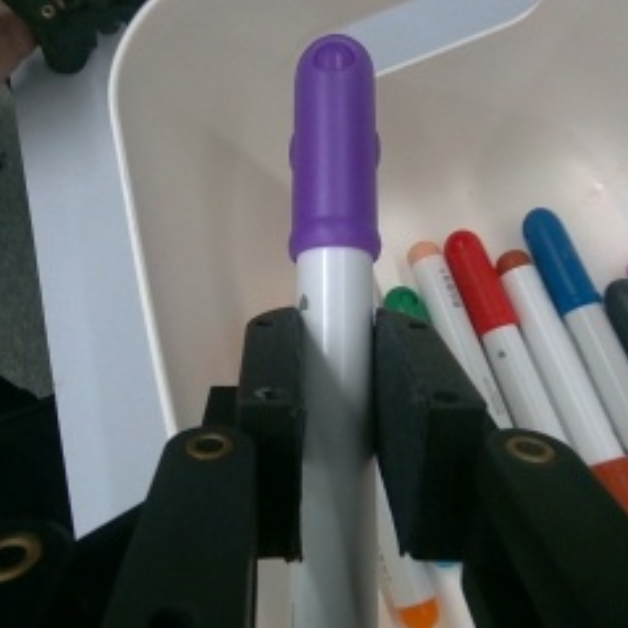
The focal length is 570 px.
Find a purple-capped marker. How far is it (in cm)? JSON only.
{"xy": [332, 195], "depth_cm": 10.7}
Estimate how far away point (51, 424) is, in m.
0.435
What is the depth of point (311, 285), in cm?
10.4
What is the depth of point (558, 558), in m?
0.052
